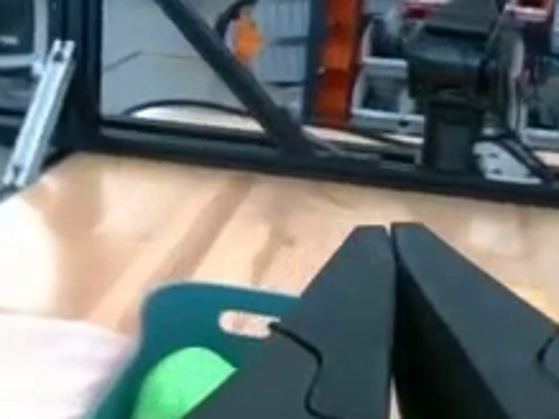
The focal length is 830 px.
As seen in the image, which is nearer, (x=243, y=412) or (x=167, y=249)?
(x=243, y=412)

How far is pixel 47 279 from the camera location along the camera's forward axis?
544 mm

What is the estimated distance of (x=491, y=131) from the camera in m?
0.759

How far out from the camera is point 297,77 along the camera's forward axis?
2.633 m

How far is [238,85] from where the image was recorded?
0.753 meters

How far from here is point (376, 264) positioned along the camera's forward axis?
3.56 inches

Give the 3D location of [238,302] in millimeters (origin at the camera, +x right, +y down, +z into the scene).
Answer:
(-20, 45, 416)

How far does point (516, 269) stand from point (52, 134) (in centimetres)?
43.8

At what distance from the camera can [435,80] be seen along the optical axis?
727 millimetres

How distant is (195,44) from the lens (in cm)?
74.7

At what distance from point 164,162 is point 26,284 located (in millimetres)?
268

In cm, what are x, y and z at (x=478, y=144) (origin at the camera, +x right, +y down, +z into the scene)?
(18.6, -6.2, 76.3)

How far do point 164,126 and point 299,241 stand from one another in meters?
0.250

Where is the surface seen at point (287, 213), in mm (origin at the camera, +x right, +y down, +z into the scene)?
(7, 1, 677)

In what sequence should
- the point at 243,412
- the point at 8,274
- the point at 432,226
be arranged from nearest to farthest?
the point at 243,412
the point at 8,274
the point at 432,226

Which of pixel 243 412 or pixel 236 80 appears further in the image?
pixel 236 80

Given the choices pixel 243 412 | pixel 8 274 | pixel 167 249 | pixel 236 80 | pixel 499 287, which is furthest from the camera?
pixel 236 80

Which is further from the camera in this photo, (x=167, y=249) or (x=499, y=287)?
(x=167, y=249)

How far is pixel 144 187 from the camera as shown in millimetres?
713

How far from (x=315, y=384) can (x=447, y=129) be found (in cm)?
69.6

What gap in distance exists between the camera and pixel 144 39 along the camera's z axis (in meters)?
3.423

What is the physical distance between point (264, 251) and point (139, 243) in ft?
0.296

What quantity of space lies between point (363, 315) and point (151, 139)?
2.369 feet
